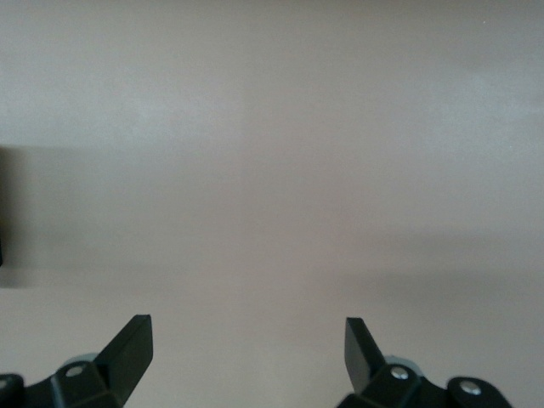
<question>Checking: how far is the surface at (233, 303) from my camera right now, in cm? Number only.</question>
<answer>57.0</answer>
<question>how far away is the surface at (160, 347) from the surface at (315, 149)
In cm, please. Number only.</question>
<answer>44.4</answer>
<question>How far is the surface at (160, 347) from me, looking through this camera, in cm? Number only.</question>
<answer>58.9</answer>
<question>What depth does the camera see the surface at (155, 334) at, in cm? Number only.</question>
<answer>58.6</answer>
